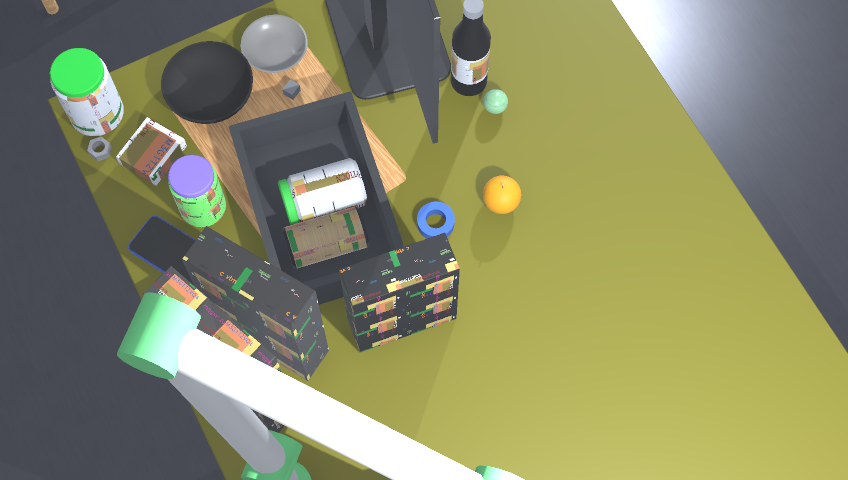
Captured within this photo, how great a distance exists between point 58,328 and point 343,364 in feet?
3.325

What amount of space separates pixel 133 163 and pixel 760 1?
1.642 meters

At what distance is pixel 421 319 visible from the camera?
77.85 inches

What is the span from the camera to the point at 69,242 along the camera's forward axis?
286.4 cm

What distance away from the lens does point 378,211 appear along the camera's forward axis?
209.2 cm

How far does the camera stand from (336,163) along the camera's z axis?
81.03 inches

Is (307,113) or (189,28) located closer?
(307,113)

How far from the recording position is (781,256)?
2.074 m

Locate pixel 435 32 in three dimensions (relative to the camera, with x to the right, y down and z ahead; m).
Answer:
(0.015, -0.263, 1.688)

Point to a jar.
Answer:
[86,91]

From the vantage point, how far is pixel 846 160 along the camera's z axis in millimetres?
2935

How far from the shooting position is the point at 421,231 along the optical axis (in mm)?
2077

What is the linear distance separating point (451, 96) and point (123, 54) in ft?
3.747

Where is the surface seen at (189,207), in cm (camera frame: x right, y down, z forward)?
(-35.5, -4.9, 201.6)

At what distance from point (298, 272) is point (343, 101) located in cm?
27.8

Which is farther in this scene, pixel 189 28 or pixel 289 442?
pixel 189 28

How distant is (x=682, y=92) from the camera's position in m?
2.999

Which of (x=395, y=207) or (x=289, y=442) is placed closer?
(x=289, y=442)
